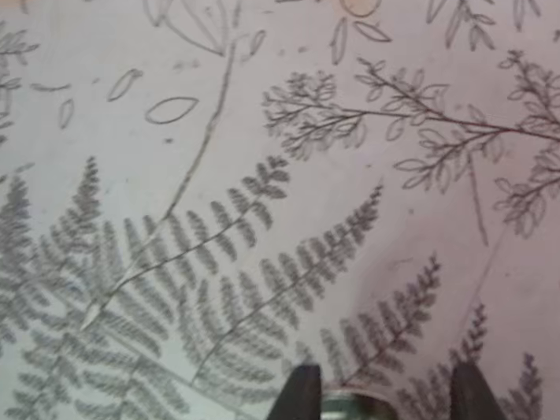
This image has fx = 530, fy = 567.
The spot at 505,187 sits 4.1 inches from the camera.
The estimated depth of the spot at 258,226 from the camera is 4.8 inches.
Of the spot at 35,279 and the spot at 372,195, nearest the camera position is the spot at 372,195.
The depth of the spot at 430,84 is 4.2 inches.
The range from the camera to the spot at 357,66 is 4.4 inches.
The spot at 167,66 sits 5.0 inches from the camera.
